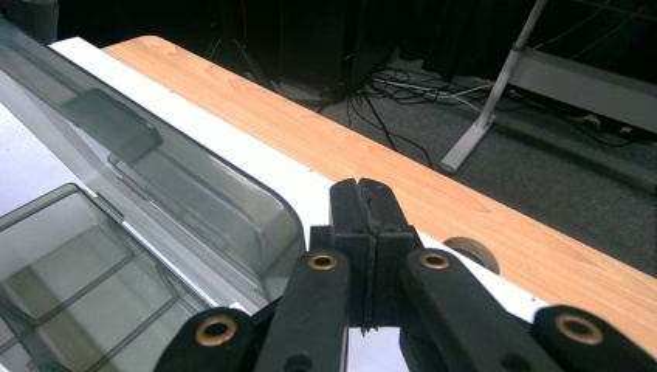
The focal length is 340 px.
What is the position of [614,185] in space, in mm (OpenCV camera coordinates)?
(1160, -3, 1353)

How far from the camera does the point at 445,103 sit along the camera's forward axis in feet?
5.547

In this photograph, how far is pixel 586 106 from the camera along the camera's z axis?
1.292 metres

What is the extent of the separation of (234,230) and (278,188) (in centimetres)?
20.4

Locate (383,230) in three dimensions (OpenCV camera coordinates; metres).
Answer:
(0.013, 0.011, 0.082)

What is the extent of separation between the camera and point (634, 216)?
1.243m

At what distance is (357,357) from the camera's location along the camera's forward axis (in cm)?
20.1

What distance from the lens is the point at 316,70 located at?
1.478 meters

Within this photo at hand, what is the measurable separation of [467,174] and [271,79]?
0.949 meters

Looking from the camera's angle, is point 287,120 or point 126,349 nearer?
point 126,349

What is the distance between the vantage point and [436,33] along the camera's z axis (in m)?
1.750

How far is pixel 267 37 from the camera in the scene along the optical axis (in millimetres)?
1412

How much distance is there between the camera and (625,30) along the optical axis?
126.3 cm

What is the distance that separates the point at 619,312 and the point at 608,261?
0.162ft

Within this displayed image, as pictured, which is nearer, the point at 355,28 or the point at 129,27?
the point at 129,27

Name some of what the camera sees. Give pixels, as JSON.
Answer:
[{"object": "lid", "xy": [157, 177]}]

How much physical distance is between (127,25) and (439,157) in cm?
125.5

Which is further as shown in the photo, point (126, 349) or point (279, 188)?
point (279, 188)
